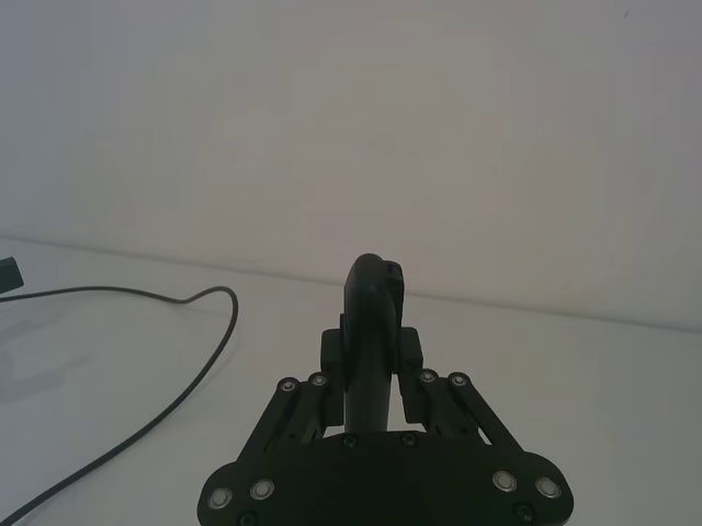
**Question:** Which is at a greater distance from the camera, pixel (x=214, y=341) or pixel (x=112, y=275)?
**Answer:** Pixel (x=112, y=275).

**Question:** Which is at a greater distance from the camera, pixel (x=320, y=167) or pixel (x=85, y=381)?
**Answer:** Pixel (x=320, y=167).

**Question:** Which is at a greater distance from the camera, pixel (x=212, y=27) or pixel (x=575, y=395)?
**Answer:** Pixel (x=212, y=27).

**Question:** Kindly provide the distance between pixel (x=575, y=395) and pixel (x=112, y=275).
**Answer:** 53.4 centimetres.

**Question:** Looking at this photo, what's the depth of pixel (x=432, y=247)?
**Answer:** 49.2 centimetres.

